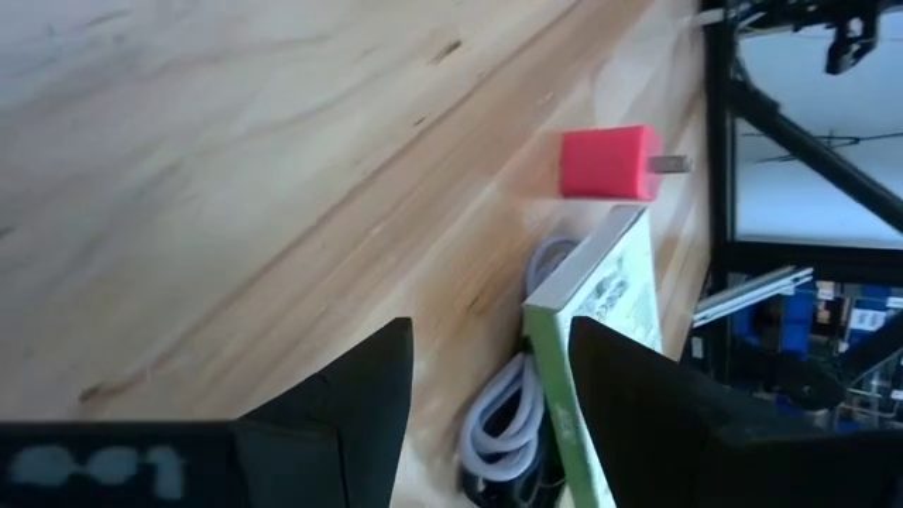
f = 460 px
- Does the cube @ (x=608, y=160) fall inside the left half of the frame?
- No
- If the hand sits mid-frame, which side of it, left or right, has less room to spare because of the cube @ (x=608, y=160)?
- Right
